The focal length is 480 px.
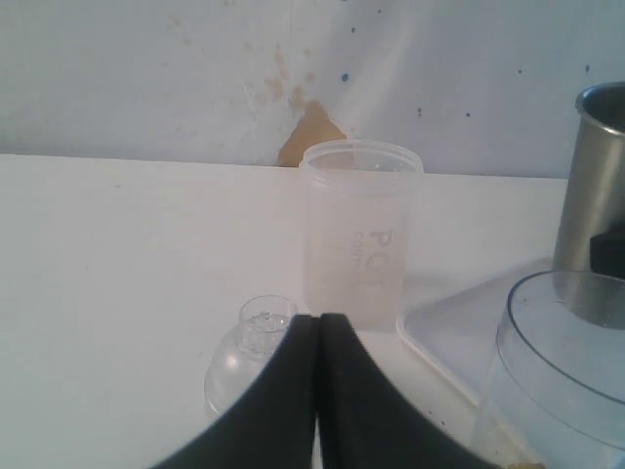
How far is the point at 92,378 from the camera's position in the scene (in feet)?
1.14

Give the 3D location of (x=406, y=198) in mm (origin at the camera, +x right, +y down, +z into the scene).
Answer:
(71, -11, 357)

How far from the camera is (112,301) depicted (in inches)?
16.57

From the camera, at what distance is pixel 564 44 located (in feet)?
2.05

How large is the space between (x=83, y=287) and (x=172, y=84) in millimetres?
338

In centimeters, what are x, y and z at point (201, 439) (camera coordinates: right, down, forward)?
(-1.5, 3.1, 6.6)

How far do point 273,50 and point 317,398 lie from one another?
1.982ft

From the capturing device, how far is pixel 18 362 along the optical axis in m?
0.36

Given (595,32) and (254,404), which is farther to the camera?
(595,32)

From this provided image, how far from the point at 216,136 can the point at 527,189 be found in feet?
1.46

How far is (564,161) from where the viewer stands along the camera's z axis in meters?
0.70

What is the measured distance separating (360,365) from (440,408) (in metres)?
0.29

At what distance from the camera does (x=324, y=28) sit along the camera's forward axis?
2.060 feet

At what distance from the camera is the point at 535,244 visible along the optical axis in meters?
0.54

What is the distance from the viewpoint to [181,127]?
0.70 meters

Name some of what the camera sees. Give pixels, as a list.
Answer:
- clear domed lid (249, 347)

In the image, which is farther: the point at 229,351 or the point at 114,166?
the point at 114,166

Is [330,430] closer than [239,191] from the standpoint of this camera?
Yes
